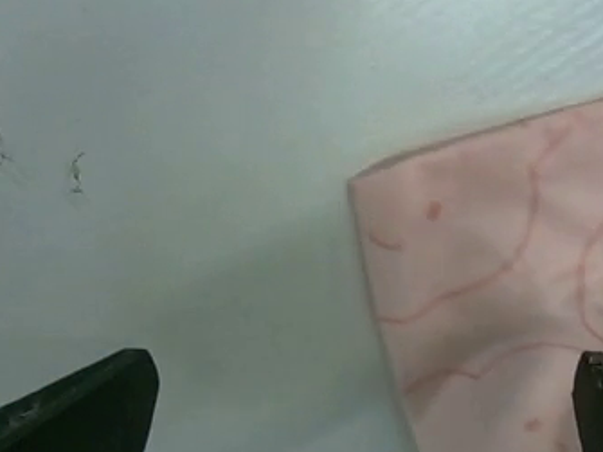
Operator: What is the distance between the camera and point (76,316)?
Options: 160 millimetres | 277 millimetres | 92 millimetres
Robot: 160 millimetres
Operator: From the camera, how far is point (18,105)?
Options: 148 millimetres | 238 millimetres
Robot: 148 millimetres
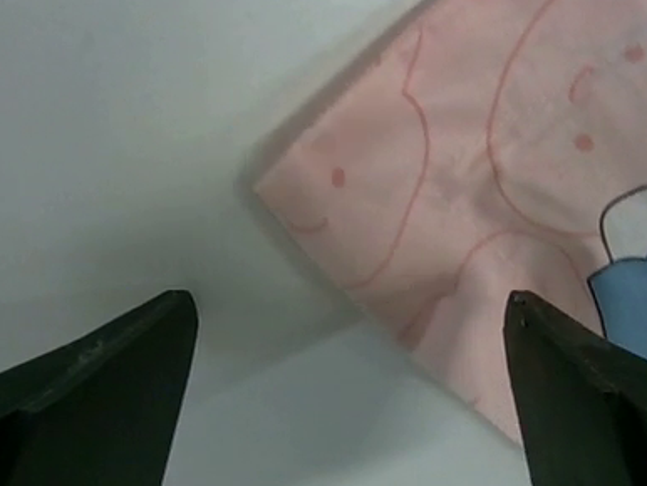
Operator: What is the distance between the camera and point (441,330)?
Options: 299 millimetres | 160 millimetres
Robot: 160 millimetres
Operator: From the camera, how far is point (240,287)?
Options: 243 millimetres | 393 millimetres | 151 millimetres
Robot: 151 millimetres
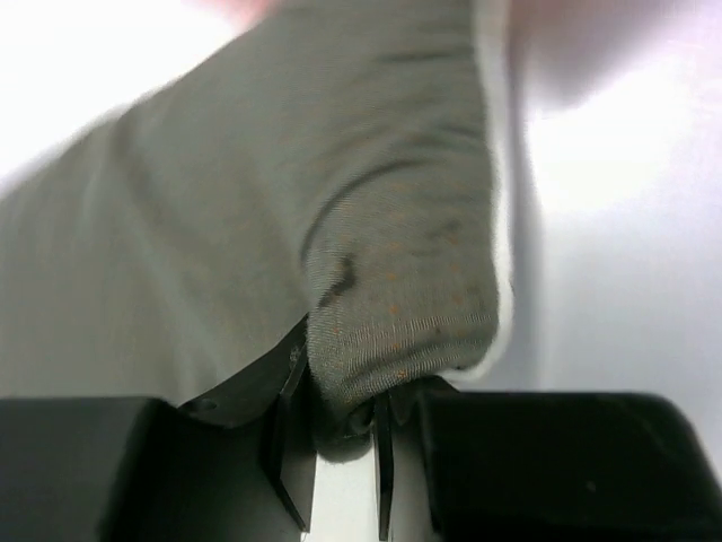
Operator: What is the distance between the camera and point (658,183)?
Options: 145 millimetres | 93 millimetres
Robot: 145 millimetres
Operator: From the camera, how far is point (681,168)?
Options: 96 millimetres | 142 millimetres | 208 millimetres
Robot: 142 millimetres
